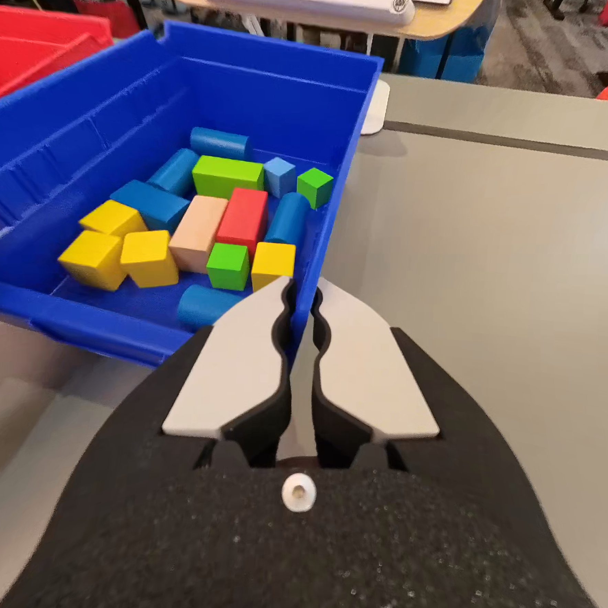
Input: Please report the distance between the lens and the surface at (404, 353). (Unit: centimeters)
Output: 8.5
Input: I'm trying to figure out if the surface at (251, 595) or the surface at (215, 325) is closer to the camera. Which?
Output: surface at (251, 595)
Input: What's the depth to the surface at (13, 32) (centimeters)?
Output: 30.5
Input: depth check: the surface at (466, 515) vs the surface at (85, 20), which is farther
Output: surface at (85, 20)
